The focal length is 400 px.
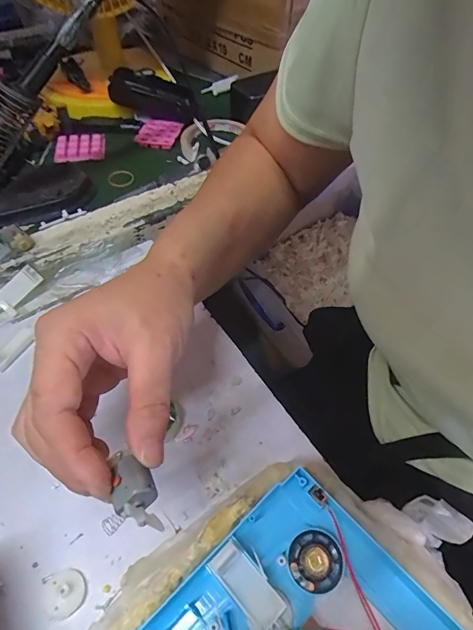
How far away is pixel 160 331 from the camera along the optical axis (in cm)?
20.5

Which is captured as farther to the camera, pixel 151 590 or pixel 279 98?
pixel 279 98

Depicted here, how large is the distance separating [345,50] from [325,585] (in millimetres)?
292

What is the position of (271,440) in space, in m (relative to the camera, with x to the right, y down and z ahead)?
(0.025, 0.091, 0.290)

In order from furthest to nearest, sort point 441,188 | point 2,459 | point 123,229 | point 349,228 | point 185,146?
point 349,228, point 185,146, point 123,229, point 2,459, point 441,188

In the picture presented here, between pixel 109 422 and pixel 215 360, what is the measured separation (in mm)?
94

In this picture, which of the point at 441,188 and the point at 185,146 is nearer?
the point at 441,188

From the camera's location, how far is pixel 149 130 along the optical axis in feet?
1.708

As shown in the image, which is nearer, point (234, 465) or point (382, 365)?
point (234, 465)

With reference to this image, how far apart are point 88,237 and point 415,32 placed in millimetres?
312

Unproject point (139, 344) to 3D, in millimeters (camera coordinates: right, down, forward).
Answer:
(-48, 15, 197)

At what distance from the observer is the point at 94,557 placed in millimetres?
245

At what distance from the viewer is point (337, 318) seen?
43.8 centimetres

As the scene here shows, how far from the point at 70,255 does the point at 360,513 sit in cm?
32.5

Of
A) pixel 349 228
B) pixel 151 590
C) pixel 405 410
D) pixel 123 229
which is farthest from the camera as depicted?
pixel 349 228

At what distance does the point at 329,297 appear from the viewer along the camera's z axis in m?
1.012

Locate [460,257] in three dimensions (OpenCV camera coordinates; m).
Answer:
(0.103, -0.027, 0.184)

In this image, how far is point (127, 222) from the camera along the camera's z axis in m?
0.406

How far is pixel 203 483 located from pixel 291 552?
0.254 ft

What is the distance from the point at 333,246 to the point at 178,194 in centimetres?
72.3

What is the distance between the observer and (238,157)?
353 millimetres

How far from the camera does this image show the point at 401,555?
0.216 meters

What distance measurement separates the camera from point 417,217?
0.194 metres
